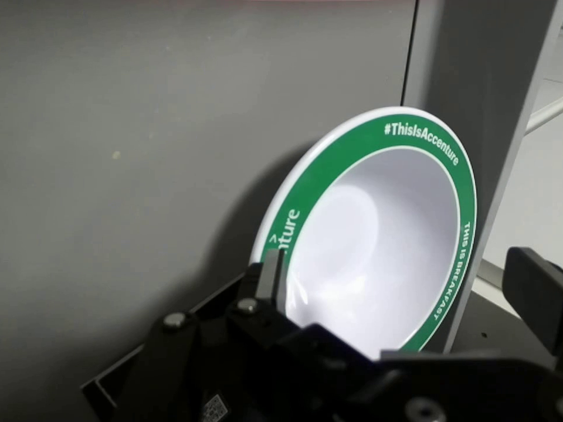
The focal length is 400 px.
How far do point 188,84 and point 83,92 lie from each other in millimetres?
37

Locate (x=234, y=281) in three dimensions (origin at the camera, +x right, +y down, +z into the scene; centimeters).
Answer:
(-2.5, 3.8, 21.9)

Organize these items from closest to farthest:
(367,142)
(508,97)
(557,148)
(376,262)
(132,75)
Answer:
(132,75), (367,142), (508,97), (376,262), (557,148)

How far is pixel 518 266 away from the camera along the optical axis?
0.463ft

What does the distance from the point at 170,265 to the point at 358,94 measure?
0.135 metres

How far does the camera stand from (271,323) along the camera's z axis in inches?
4.20

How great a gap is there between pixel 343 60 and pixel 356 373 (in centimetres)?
16.6

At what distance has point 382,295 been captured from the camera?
0.851ft

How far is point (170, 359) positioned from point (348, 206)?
0.173 metres

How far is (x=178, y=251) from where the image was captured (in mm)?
189

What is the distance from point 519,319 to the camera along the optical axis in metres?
0.292

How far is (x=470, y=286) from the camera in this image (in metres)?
0.297

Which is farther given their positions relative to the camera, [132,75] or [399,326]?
[399,326]

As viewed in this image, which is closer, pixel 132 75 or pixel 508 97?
pixel 132 75

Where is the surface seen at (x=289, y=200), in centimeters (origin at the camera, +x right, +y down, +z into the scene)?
(0.4, -0.4, 17.0)

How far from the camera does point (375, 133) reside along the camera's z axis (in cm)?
18.5

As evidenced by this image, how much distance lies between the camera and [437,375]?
0.081m

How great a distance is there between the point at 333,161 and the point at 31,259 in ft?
0.398

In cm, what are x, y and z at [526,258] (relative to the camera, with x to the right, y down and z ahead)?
(8.7, 1.7, 13.7)

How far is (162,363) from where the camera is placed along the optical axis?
0.092 m

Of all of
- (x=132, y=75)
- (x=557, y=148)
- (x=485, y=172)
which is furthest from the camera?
(x=557, y=148)

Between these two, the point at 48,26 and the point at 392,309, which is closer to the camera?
the point at 48,26
